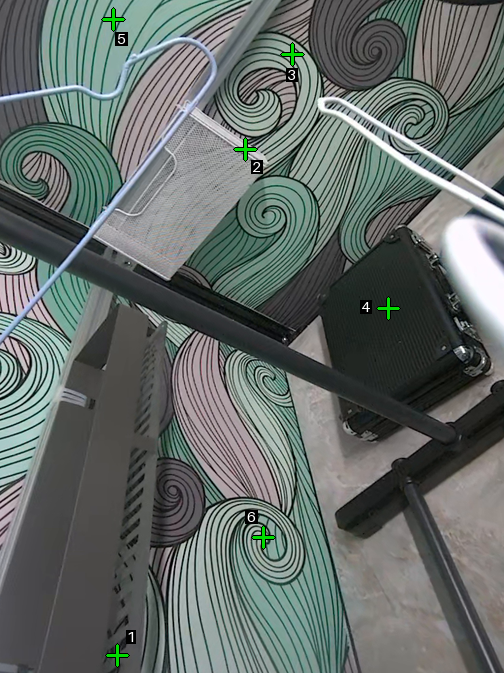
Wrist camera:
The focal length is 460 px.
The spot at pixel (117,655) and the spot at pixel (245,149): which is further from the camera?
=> The spot at pixel (245,149)
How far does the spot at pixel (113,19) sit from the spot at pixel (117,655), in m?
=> Roughly 0.764 metres
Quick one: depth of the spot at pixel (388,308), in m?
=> Roughly 0.677 metres
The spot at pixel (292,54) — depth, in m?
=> Roughly 0.705 metres
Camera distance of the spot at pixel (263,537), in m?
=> Roughly 0.663 metres
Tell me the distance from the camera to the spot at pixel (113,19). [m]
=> Roughly 0.656 metres
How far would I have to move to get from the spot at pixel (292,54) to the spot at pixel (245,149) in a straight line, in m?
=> Roughly 0.176 metres
